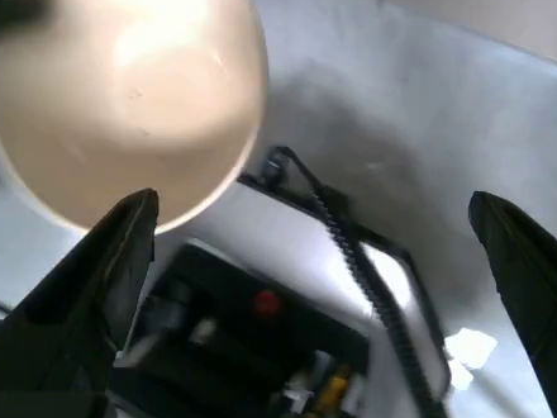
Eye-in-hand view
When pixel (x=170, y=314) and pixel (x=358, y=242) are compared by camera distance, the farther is pixel (x=170, y=314).
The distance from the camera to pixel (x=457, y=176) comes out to 62.4 centimeters.
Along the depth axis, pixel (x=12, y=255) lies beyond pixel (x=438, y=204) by 14.7 centimeters.
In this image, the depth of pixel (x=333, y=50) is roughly 65.6 centimeters.
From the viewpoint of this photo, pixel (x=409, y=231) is 65.7 centimeters away.
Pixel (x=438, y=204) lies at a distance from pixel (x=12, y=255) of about 77.2 centimeters.
